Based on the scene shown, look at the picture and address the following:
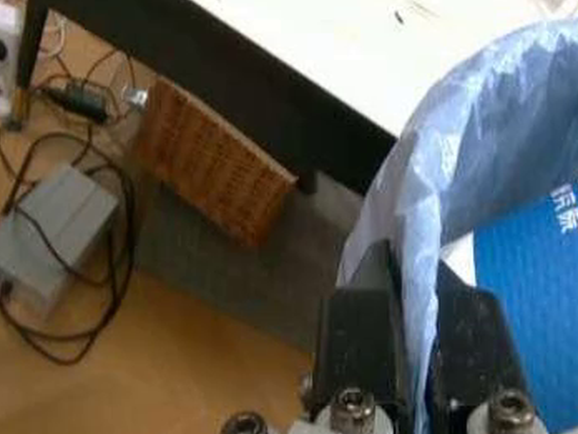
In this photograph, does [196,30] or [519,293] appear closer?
[519,293]

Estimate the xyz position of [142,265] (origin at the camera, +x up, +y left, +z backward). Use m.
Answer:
(-0.076, 0.295, -1.138)

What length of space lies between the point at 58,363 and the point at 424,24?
2.636 feet

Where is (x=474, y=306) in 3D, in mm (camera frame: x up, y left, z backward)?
(-14, -38, -105)

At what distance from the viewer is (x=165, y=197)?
1124mm

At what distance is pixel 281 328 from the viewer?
1188 millimetres

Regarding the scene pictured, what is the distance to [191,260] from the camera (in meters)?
1.118

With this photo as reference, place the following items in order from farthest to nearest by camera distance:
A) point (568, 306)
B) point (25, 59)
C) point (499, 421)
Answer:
point (25, 59) → point (568, 306) → point (499, 421)

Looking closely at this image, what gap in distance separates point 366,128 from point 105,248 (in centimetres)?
94.3

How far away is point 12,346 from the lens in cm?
94.6

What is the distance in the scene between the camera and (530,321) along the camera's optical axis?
12.3 centimetres

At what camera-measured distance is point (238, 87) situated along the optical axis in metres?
0.287

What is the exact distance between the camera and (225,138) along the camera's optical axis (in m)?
1.040

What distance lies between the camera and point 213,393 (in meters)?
1.058

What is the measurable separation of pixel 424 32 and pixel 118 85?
115.4 cm

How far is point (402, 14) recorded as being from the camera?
0.390 m

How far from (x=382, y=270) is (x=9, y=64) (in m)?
1.196

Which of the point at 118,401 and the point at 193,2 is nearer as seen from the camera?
the point at 193,2

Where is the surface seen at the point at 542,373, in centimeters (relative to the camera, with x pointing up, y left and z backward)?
(-2.8, -6.0, -11.9)

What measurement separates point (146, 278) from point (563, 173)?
1.047 meters

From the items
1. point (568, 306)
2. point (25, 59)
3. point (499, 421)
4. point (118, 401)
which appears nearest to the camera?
point (499, 421)

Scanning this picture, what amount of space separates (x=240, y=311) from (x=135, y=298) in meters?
0.212
